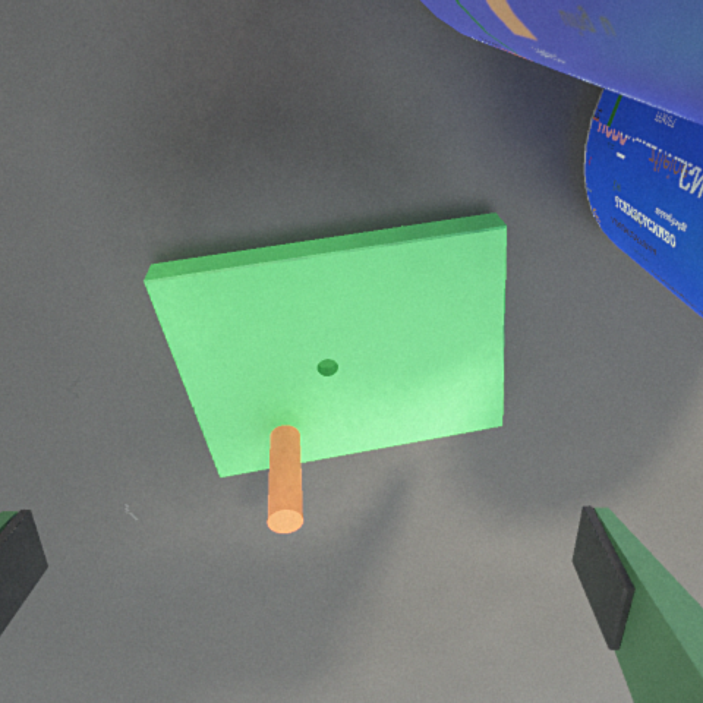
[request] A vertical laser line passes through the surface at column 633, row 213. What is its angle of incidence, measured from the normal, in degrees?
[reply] approximately 90°
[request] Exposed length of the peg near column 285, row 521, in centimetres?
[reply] approximately 2.9 cm
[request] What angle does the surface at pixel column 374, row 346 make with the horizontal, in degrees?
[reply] approximately 0°
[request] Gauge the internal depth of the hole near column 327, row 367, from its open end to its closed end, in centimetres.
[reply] approximately 0.4 cm
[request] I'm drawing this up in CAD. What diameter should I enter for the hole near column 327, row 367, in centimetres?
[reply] approximately 0.5 cm
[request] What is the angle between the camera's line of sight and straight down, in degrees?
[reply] approximately 34°
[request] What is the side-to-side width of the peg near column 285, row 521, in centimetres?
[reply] approximately 0.8 cm
